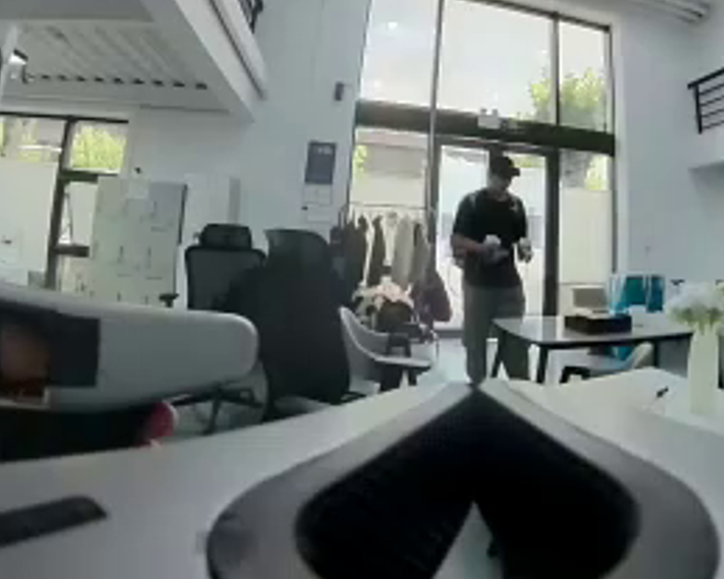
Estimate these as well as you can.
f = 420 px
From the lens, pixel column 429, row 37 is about 4.50 metres away.
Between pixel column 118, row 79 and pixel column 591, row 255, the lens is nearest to pixel column 118, row 79.
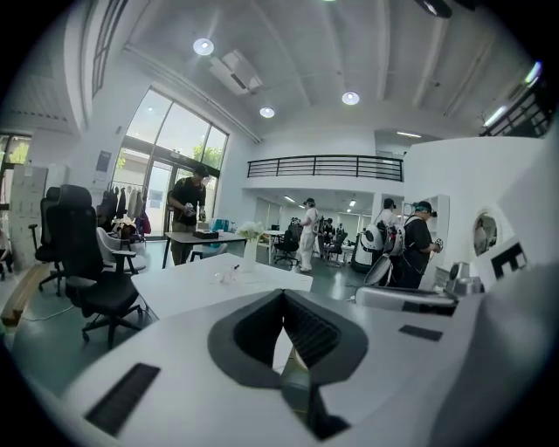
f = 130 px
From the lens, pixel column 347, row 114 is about 3.78 metres away.
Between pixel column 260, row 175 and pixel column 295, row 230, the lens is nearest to pixel column 295, row 230.
